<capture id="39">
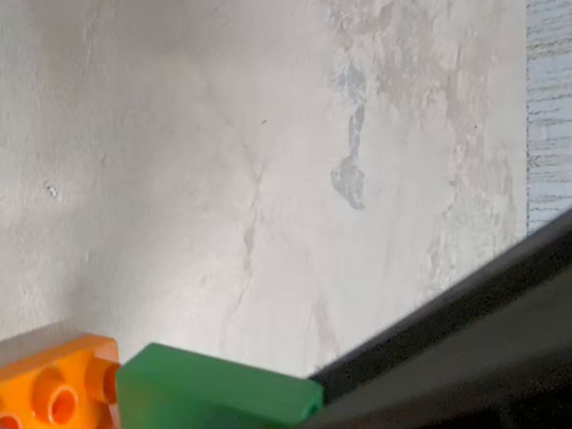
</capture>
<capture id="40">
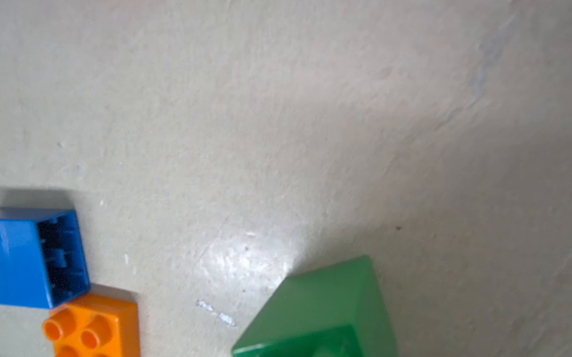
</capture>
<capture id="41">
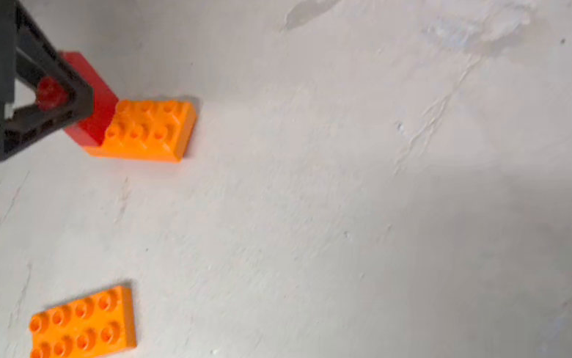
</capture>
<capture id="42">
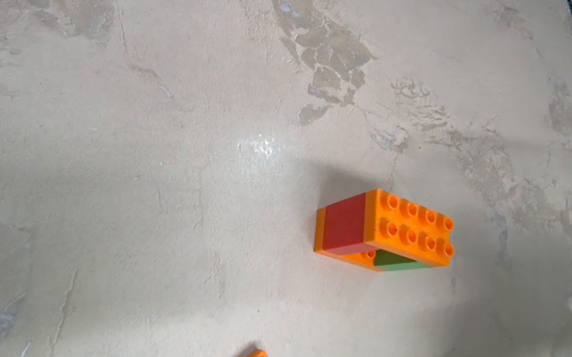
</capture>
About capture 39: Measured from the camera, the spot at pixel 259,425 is 4 inches away.
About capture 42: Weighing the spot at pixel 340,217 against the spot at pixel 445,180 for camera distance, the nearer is the spot at pixel 340,217.
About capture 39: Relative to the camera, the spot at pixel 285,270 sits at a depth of 9 inches.
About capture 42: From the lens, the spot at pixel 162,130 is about 9 inches away.
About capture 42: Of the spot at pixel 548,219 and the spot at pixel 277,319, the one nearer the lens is the spot at pixel 277,319.
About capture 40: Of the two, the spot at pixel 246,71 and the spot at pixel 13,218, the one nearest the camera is the spot at pixel 246,71.
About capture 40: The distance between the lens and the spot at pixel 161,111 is 5 inches.
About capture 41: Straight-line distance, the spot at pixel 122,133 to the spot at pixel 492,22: 8 inches.
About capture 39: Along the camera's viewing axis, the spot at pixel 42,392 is 5 inches out.
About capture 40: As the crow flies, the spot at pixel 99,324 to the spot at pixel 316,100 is 4 inches.
